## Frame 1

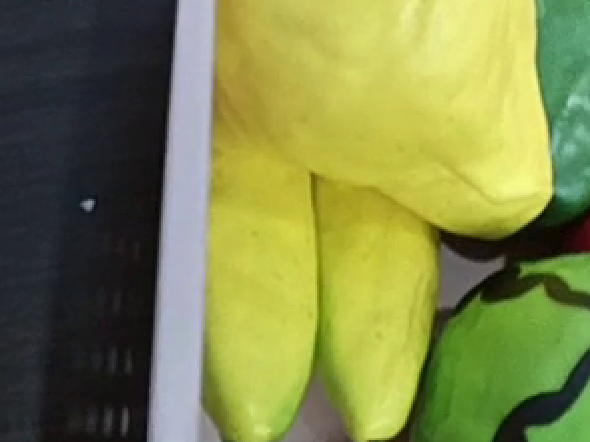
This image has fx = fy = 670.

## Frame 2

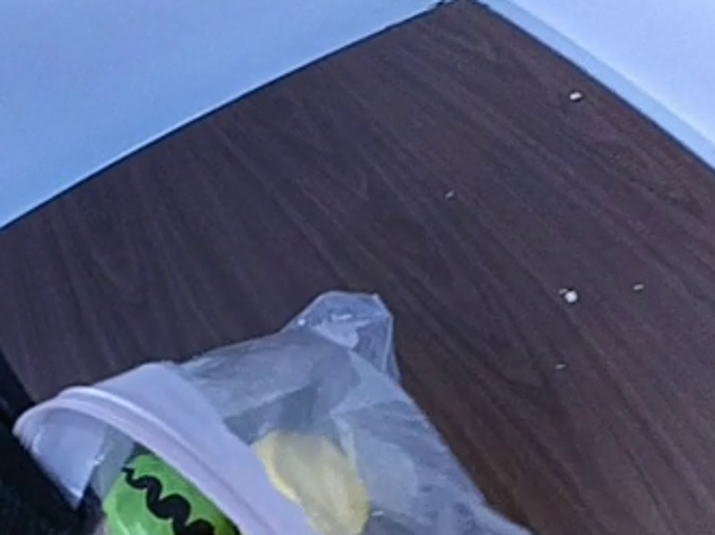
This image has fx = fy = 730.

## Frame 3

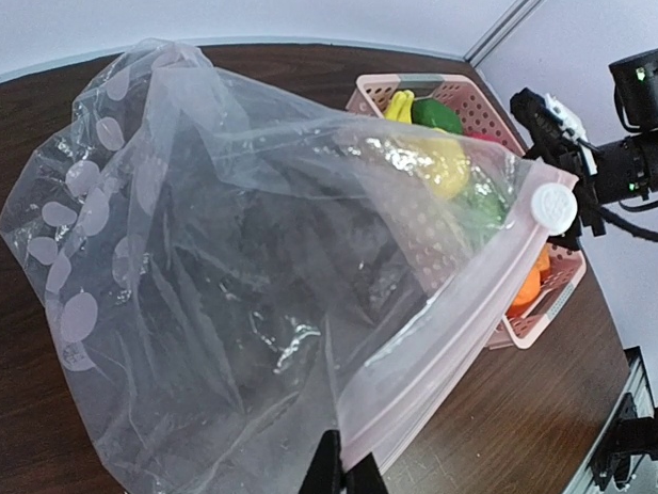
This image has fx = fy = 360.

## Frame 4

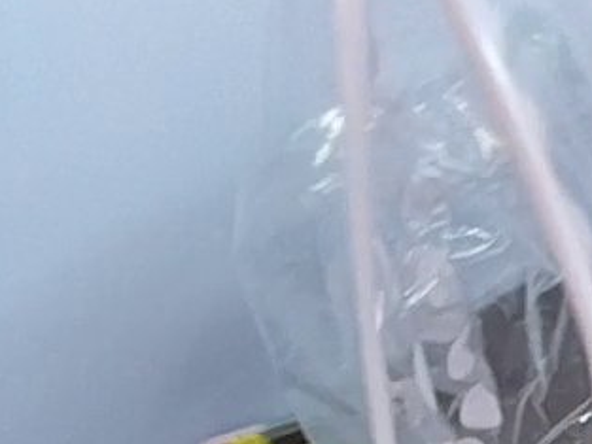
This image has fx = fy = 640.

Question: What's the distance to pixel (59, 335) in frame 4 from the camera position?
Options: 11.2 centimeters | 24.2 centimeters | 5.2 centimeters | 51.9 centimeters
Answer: 51.9 centimeters

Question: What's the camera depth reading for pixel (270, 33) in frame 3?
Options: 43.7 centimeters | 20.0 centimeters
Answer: 43.7 centimeters

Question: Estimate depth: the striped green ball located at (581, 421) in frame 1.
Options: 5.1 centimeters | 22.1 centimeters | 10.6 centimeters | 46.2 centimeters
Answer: 10.6 centimeters

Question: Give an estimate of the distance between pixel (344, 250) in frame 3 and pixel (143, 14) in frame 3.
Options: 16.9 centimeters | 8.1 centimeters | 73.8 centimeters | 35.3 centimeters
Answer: 35.3 centimeters

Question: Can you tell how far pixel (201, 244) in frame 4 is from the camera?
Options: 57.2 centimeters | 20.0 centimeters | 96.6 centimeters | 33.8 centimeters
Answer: 57.2 centimeters

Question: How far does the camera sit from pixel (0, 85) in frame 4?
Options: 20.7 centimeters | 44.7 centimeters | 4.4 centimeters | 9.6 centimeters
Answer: 44.7 centimeters

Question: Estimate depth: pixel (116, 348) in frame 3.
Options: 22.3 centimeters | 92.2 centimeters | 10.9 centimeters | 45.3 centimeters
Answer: 22.3 centimeters

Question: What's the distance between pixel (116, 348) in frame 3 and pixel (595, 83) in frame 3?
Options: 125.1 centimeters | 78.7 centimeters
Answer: 78.7 centimeters

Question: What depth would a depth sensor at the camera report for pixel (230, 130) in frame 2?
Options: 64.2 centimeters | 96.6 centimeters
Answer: 64.2 centimeters

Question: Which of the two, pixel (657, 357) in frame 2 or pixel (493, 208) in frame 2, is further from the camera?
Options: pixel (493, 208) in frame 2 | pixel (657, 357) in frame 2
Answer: pixel (493, 208) in frame 2

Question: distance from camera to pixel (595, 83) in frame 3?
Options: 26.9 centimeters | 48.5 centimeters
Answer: 48.5 centimeters

